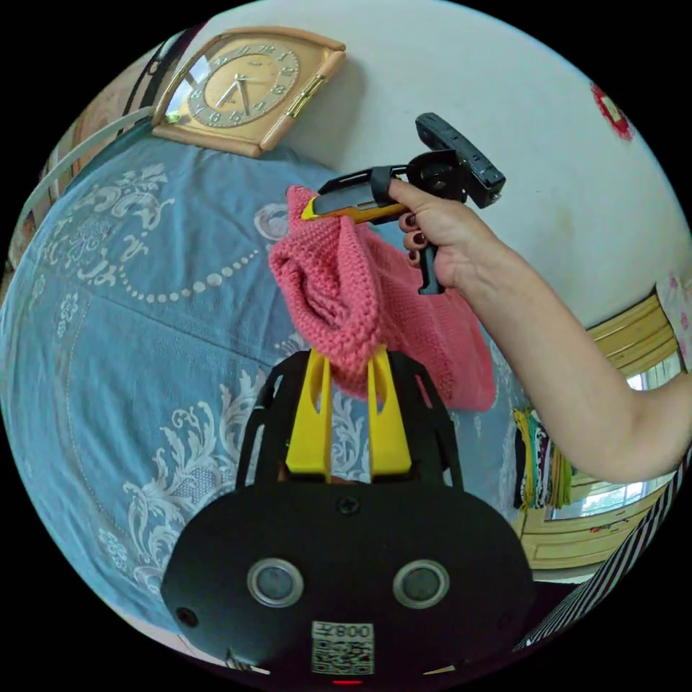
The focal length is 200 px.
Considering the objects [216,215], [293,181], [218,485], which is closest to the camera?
[218,485]

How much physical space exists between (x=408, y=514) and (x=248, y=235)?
395 mm

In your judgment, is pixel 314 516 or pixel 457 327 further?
pixel 457 327

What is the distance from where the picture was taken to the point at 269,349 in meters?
0.263

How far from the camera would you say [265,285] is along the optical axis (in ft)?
0.941

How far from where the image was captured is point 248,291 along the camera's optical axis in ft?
0.879

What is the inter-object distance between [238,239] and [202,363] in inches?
8.38

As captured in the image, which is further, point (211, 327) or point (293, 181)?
point (293, 181)

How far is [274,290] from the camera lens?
0.959 ft

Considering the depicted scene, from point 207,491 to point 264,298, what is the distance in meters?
0.268

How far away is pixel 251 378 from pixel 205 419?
0.257ft

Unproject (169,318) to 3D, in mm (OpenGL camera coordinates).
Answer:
(-227, 42, -194)

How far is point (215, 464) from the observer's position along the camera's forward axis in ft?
0.592

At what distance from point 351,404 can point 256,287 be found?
0.755ft

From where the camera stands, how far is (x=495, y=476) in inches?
19.61

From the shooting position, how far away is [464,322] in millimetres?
520

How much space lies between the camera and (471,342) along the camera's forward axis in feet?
1.638

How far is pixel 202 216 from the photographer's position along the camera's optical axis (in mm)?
246

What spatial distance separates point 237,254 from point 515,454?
1.133 metres

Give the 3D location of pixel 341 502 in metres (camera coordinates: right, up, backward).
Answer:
(-0.002, -0.042, -0.048)

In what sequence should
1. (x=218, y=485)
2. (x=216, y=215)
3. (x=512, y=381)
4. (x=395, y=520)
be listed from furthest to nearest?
(x=512, y=381) > (x=216, y=215) > (x=218, y=485) > (x=395, y=520)

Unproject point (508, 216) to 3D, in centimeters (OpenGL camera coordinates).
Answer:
(64.8, 54.5, -55.2)
